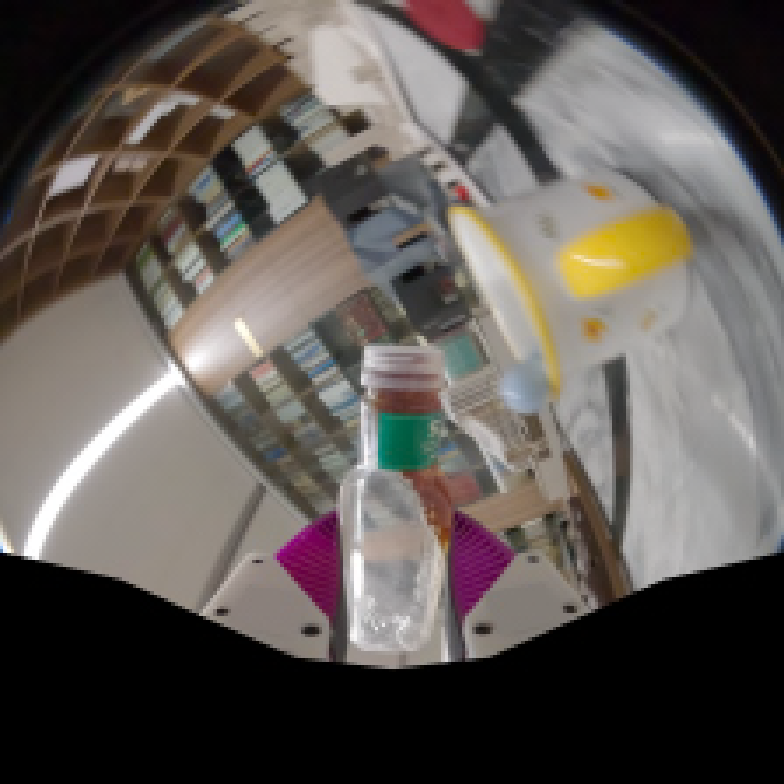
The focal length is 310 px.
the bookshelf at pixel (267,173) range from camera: 165 centimetres
